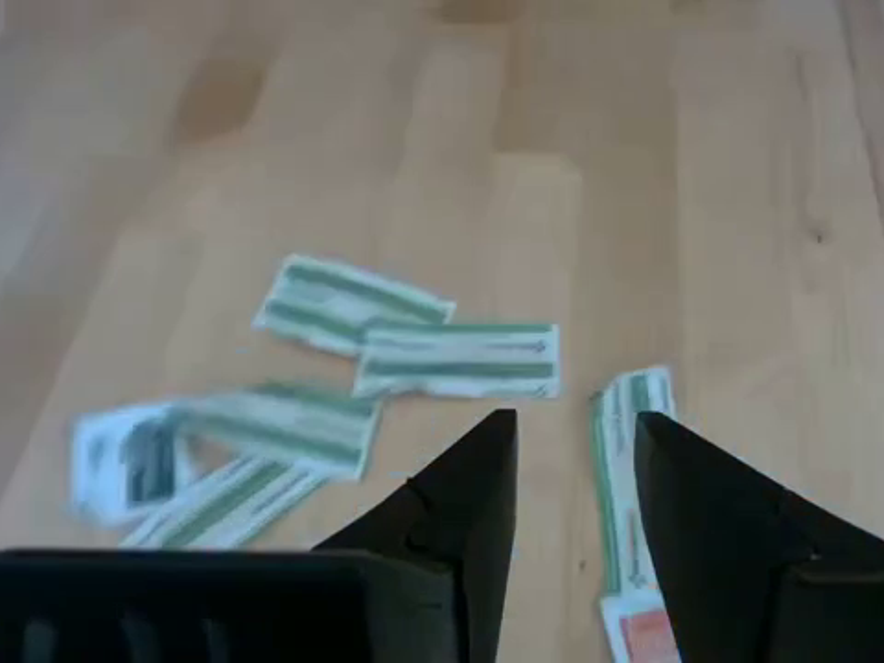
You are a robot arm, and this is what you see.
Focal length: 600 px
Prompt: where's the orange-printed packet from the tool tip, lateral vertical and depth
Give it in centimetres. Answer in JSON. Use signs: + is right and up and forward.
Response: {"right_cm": 3.6, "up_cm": -11.3, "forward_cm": 6.6}

